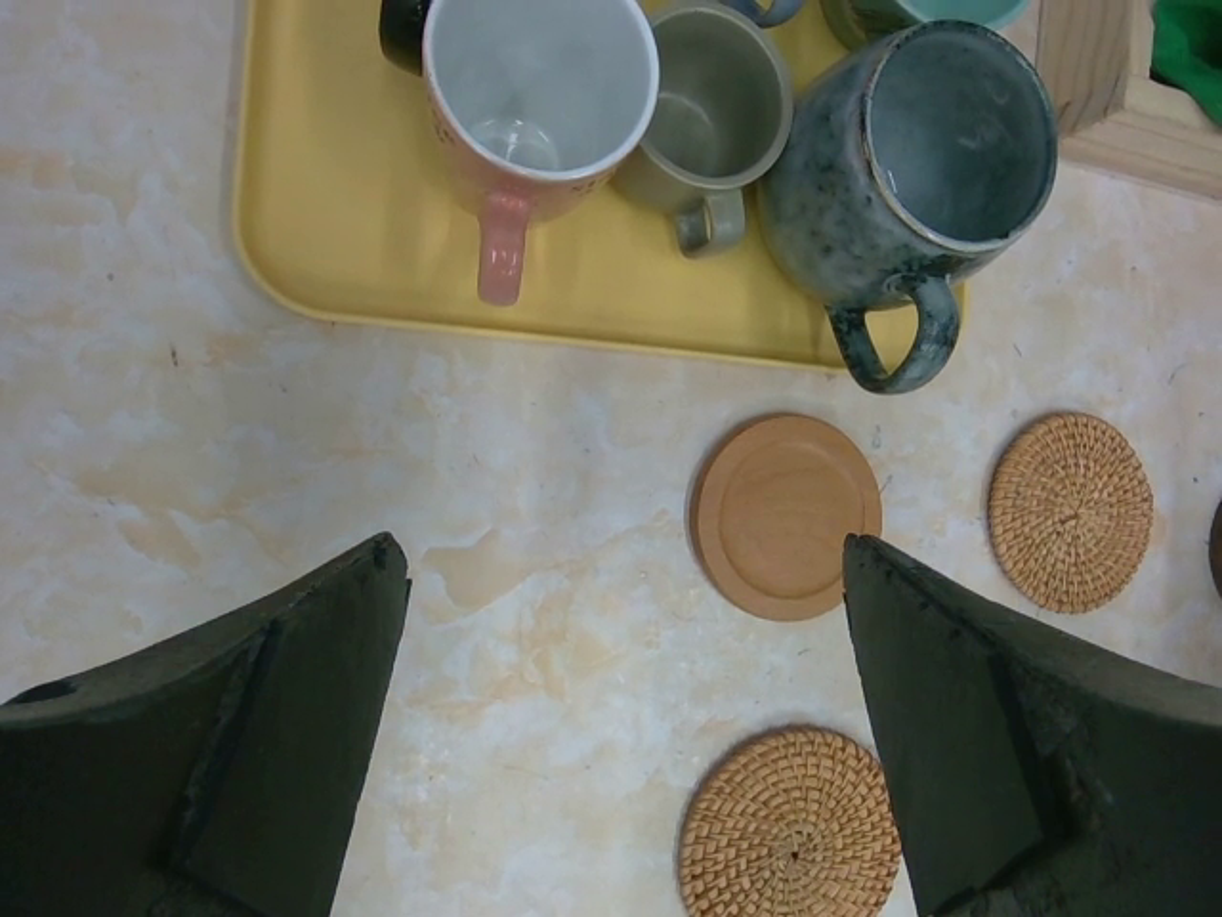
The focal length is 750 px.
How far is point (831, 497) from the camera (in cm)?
33.0
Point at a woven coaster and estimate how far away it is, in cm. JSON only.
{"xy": [1072, 501], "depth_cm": 36.5}
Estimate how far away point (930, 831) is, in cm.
10.7
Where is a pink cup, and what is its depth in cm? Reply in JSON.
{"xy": [541, 85], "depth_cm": 27.0}
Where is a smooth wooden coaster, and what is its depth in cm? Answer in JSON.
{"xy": [787, 486], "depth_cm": 32.5}
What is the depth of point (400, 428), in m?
0.287
